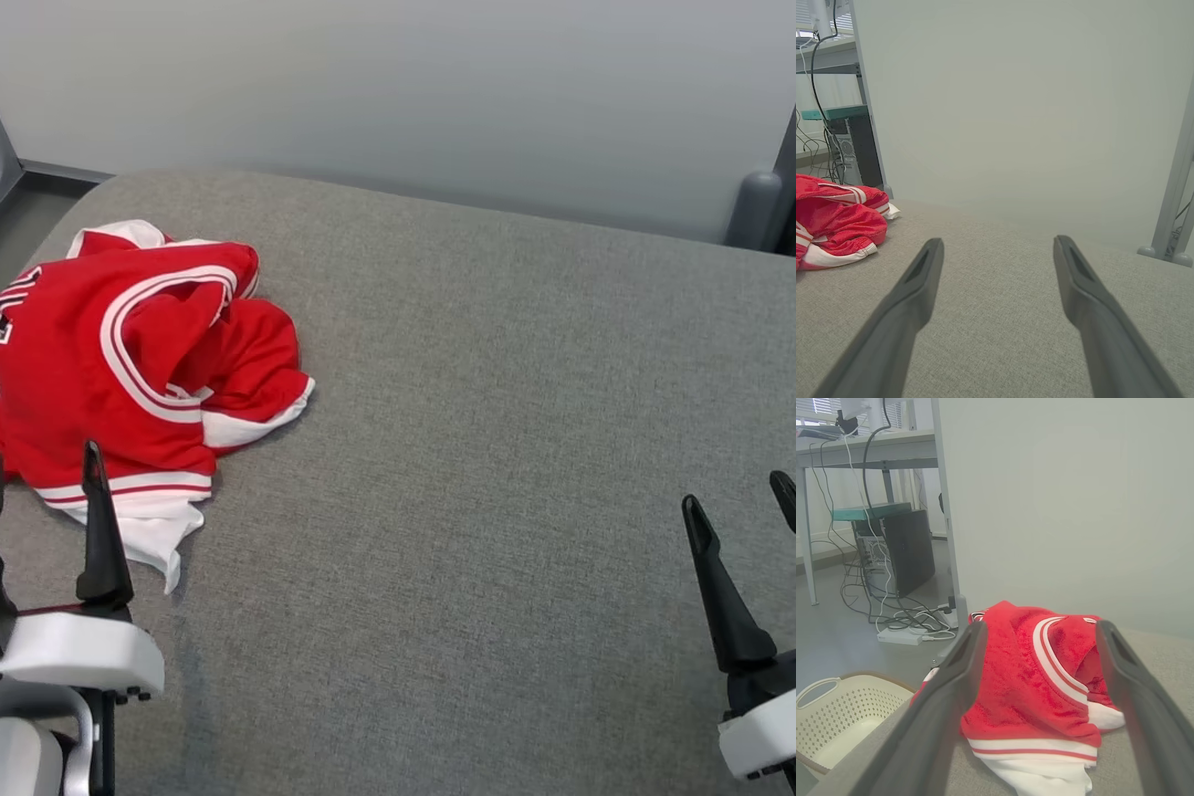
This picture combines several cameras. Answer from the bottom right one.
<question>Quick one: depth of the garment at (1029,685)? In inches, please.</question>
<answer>Relative to the camera, the garment at (1029,685) sits at a depth of 8.9 in.</answer>
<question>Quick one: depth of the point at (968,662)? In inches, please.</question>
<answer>Relative to the camera, the point at (968,662) sits at a depth of 3.4 in.</answer>
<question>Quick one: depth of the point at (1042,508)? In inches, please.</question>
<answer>Relative to the camera, the point at (1042,508) sits at a depth of 28.9 in.</answer>
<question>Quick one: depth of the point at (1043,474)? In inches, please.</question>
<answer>Relative to the camera, the point at (1043,474) sits at a depth of 27.6 in.</answer>
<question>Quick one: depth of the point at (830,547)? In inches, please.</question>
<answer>Relative to the camera, the point at (830,547) sits at a depth of 102.2 in.</answer>
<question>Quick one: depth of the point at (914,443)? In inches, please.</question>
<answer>Relative to the camera, the point at (914,443) sits at a depth of 37.1 in.</answer>
